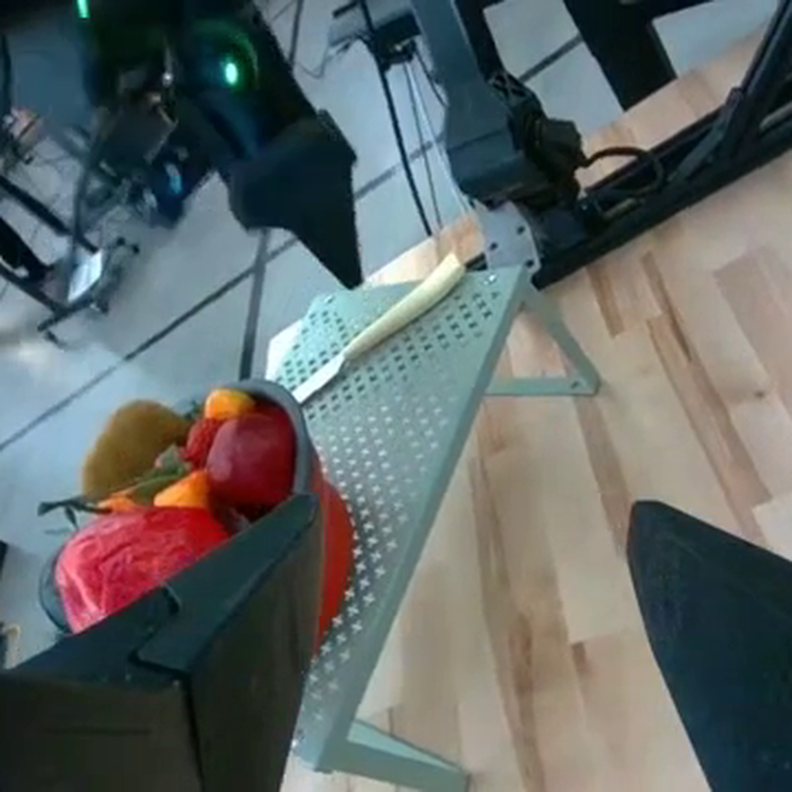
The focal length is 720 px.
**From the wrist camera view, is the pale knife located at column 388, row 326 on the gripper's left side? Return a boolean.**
True

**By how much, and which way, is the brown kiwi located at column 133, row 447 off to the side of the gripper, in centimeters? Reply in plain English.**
The TCP must translate sideways to align with the brown kiwi located at column 133, row 447, by 17.3 cm left.

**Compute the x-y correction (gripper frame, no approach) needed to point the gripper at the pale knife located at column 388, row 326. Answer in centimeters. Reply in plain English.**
The sideways and vertical offset from the gripper's axis to the pale knife located at column 388, row 326 is 3.0 cm left and 6.9 cm down.

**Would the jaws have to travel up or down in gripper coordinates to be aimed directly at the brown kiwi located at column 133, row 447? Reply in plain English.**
In gripper coordinates, pointing straight at the brown kiwi located at column 133, row 447 requires the gripper to move down.

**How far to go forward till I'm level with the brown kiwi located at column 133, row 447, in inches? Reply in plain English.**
Moving straight along its axis, the tool tip reaches the level of the brown kiwi located at column 133, row 447 after 11.1 in.

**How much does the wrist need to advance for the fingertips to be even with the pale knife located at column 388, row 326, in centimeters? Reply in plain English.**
In the gripper's forward direction, the gap from the tips to the pale knife located at column 388, row 326 measures 40.5 cm.

